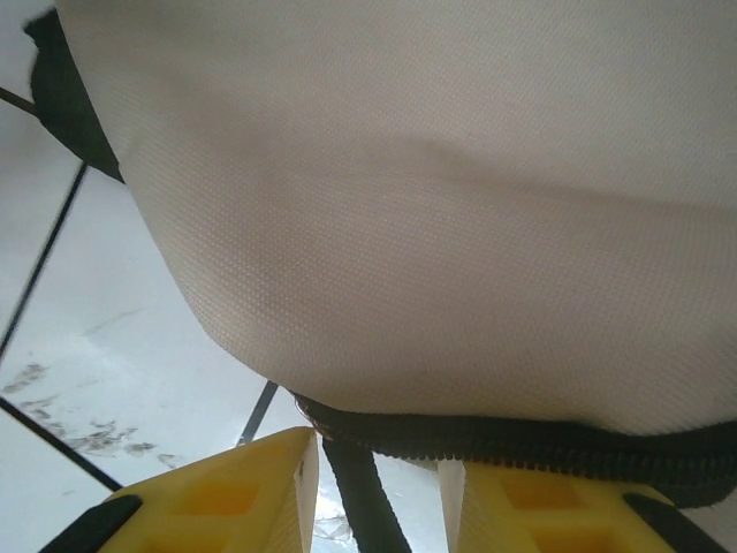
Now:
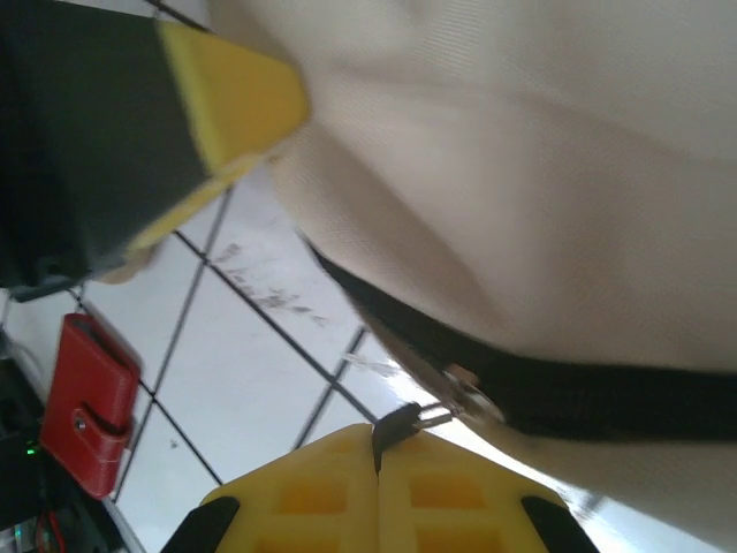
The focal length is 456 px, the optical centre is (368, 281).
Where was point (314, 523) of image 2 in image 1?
on the gripper
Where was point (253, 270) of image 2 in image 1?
[65, 399]
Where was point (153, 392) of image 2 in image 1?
out of view
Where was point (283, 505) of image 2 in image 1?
on the gripper
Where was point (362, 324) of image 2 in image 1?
hidden
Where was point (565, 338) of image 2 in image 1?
hidden
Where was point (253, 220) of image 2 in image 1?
[66, 329]
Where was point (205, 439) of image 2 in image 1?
out of view
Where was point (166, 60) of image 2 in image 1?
moved
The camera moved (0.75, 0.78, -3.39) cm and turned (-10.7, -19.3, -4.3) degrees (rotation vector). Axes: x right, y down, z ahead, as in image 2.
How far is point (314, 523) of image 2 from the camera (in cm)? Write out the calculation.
Match in image 1: it moves with the camera, so can't triangulate
Depth by eye ≈ 5.8 cm
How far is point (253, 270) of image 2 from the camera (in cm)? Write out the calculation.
Match in image 1: (65, 399)
Lens distortion: small
With the camera's turn undone = (65, 399) rotated by (10.7, 19.3, 4.3) degrees = (253, 287)
Shift in y = 287 − 270 = 17 px
Pixels from centre = 287 − 281 = 6 px
Depth = (focal length × move down − pixels from centre × move ahead) / shift = (456 × 0.78 − 6 × (-3.39)) / 17 = (355.68 − (-20.34)) / 17 = 376.02 / 17 = 22.1 cm
